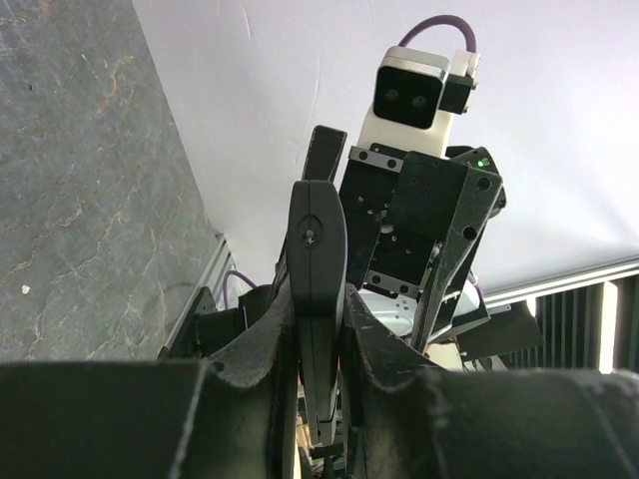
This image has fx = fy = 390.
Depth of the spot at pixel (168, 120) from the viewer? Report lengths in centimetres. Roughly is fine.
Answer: 66 cm.
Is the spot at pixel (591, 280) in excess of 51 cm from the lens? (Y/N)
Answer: Y.
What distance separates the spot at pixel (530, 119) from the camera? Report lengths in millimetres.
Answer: 753 mm.
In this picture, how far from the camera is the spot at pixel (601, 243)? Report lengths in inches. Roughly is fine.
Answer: 34 in.
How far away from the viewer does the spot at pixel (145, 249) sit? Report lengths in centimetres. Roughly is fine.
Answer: 47 cm.
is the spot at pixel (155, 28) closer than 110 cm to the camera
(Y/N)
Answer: Y.
